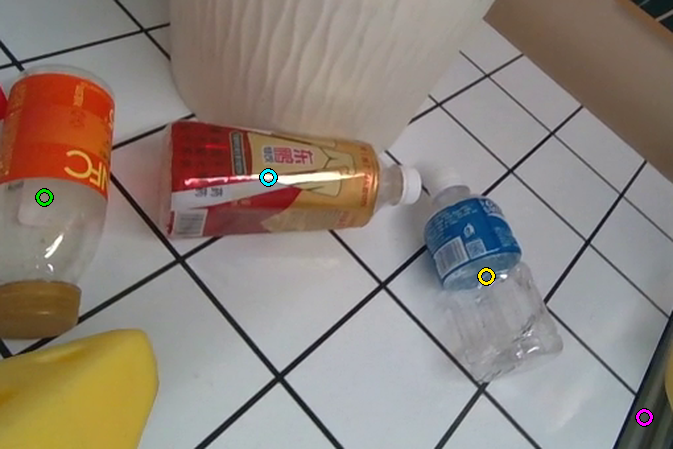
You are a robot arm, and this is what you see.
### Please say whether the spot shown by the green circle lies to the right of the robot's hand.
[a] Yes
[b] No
[b]

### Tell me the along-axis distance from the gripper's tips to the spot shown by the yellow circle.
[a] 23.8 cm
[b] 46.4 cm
[a]

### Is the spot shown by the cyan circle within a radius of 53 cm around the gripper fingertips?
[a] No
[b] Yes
[b]

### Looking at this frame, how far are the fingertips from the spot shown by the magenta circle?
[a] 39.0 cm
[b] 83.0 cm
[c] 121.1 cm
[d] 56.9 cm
[a]

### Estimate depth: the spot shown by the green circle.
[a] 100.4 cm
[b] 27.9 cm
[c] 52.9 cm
[b]

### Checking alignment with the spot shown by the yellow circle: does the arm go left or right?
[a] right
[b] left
[a]

